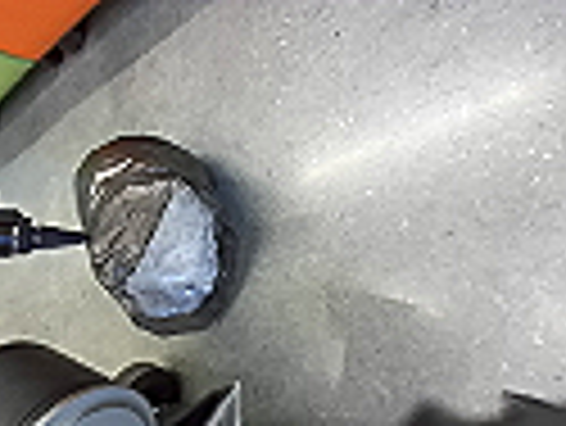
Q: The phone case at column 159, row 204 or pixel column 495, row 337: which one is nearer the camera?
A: No phone case visible
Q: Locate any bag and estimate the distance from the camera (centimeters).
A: column 124, row 228, 63.0 cm
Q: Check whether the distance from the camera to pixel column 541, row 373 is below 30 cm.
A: No
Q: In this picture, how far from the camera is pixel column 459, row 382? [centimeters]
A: 51.3
